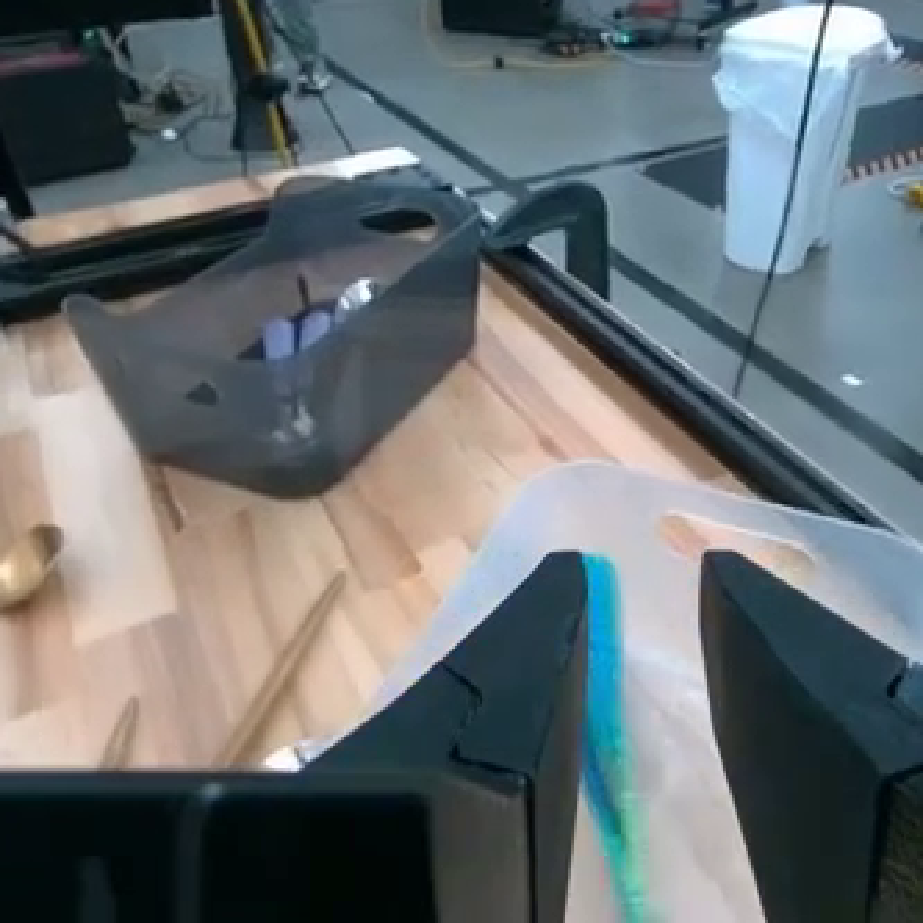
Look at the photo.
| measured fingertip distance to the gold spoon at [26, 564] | 362 mm |
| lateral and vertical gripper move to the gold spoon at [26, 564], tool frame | left by 241 mm, down by 131 mm |
